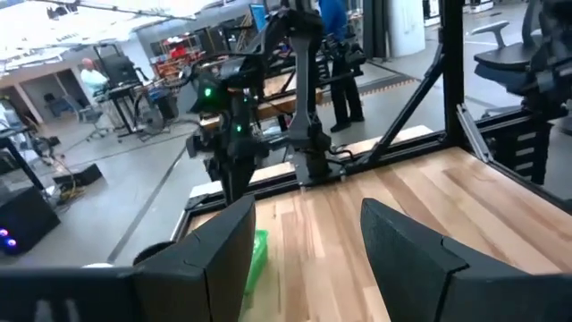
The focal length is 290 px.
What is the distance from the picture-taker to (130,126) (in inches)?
202.63

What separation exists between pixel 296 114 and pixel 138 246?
7.138 feet

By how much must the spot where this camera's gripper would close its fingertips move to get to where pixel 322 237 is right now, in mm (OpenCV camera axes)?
(59, 128, 469)

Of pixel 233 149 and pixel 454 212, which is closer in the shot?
pixel 233 149

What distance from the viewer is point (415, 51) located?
16.152 ft

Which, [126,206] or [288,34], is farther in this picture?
[126,206]

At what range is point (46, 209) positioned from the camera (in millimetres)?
2971

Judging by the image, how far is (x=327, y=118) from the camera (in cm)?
362.2

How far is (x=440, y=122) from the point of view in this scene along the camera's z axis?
8.848 ft

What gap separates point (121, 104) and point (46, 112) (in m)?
1.224

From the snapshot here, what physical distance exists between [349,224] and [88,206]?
12.146ft

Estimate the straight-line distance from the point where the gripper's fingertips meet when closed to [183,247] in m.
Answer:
0.055

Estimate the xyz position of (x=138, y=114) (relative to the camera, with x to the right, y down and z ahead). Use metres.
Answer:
(-2.622, -0.856, 5.074)

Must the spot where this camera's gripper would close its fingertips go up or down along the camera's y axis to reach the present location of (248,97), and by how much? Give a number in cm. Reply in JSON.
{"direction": "up", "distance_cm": 13.9}

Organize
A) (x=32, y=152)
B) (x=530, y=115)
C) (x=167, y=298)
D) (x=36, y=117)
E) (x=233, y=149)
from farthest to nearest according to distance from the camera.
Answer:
(x=36, y=117) → (x=32, y=152) → (x=530, y=115) → (x=233, y=149) → (x=167, y=298)

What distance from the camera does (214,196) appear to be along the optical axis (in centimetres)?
82.1

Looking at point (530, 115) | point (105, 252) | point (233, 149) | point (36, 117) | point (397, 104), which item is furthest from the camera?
point (36, 117)

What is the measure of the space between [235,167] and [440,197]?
418 mm

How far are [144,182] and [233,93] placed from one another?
3.467 m

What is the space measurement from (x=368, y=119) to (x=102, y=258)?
9.613ft

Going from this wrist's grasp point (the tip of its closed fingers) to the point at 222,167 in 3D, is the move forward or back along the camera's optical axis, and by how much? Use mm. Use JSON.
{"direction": "forward", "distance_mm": 416}

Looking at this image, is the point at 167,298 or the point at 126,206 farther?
the point at 126,206

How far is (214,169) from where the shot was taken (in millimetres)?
546

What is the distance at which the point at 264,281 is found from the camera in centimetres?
51.8

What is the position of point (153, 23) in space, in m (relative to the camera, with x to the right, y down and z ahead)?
(-2.167, -2.254, 4.625)

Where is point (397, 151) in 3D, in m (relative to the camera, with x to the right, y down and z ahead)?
(0.294, -0.032, 0.775)

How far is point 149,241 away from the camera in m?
2.347
